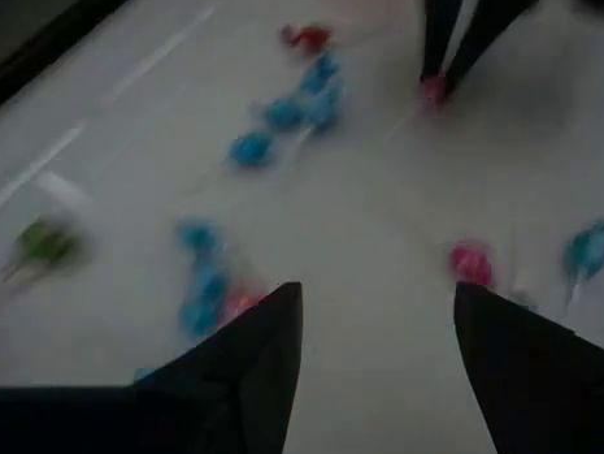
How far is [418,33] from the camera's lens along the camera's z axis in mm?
335

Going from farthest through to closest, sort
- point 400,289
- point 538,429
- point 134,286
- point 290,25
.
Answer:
point 290,25, point 134,286, point 400,289, point 538,429

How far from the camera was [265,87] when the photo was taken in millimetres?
344

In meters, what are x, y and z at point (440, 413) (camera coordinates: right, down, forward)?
(0.071, 0.095, 0.207)

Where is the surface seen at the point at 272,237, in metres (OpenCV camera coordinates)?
(-0.019, 0.007, 0.278)

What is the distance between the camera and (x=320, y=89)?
0.31 m

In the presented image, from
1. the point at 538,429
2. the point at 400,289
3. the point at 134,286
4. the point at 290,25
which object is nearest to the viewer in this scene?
the point at 538,429

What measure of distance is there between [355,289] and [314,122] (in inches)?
4.89

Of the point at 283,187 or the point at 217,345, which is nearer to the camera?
the point at 217,345

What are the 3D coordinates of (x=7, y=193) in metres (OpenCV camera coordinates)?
(-0.229, -0.026, 0.351)

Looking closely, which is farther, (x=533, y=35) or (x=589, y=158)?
(x=533, y=35)

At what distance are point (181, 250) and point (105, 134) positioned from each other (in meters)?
0.14

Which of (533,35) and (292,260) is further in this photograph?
(533,35)

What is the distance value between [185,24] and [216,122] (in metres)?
0.14

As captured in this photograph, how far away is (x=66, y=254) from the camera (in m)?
0.31

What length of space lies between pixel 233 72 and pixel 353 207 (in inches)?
6.75

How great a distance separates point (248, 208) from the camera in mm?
293

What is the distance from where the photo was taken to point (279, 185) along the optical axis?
29.6 centimetres

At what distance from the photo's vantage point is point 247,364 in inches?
2.54

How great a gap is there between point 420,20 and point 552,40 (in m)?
0.10

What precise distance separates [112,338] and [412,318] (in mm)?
184

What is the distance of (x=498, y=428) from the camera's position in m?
0.08

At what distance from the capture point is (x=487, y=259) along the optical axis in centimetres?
23.1
